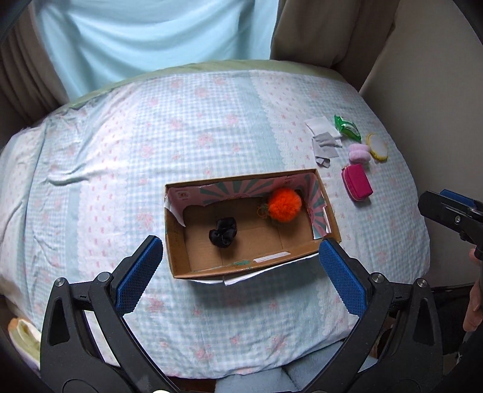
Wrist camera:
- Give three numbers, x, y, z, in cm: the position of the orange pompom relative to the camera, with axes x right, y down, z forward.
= (8.7, 3.2, 37.6)
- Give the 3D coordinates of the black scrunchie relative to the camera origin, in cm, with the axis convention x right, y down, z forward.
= (-3.9, 10.3, 36.3)
